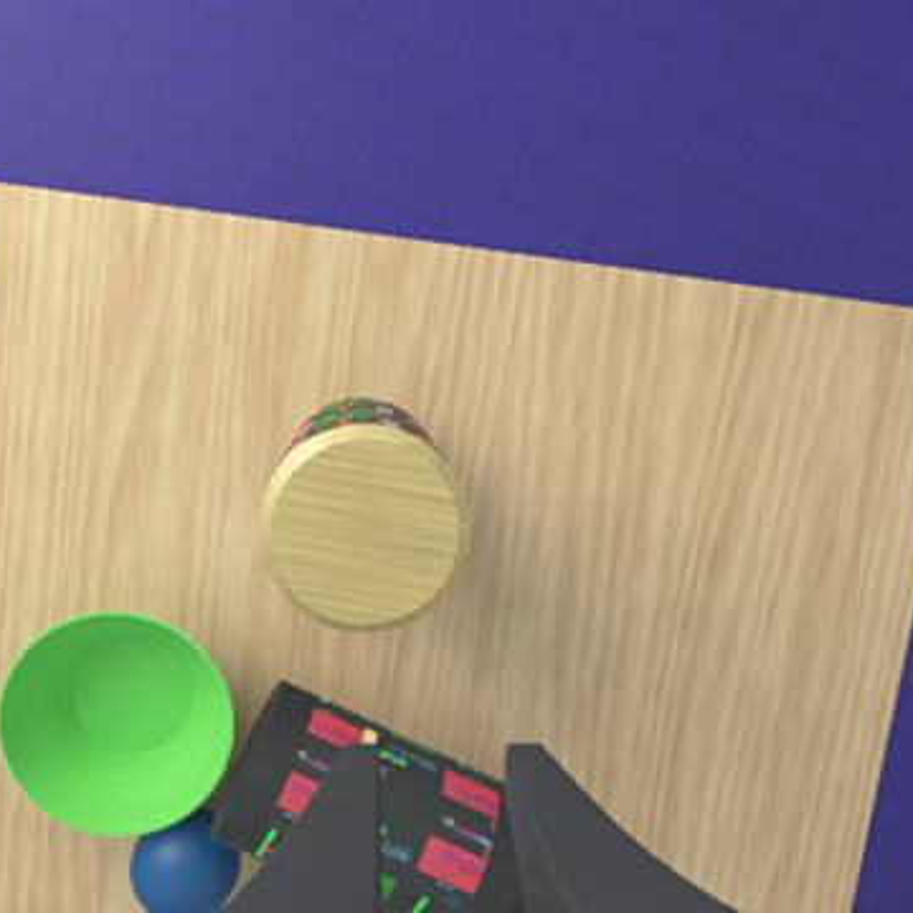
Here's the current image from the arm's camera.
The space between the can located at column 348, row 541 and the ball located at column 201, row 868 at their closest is 12.7cm.
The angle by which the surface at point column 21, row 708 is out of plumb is 32 degrees.
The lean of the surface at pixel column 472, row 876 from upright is 74 degrees.
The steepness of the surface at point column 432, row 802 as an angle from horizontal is 49 degrees.
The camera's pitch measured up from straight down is 10 degrees.
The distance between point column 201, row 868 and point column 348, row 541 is 18.4cm.
